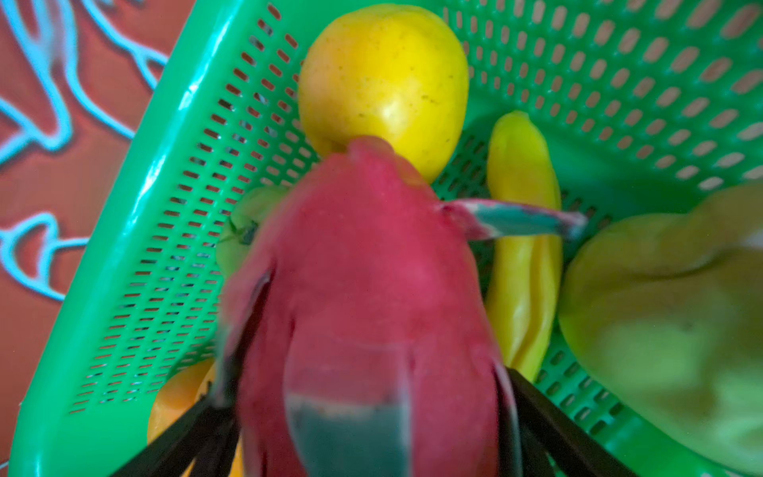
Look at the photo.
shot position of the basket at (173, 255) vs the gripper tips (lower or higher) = higher
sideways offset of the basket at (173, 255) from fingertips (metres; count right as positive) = -0.11
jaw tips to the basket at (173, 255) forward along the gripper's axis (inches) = 3
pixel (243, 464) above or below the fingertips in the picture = below
